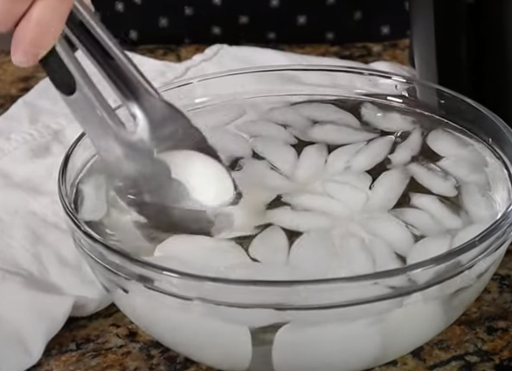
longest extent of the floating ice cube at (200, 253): 0.052 meters
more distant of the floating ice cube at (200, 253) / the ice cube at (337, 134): The ice cube
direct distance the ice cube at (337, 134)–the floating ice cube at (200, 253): 0.169 meters
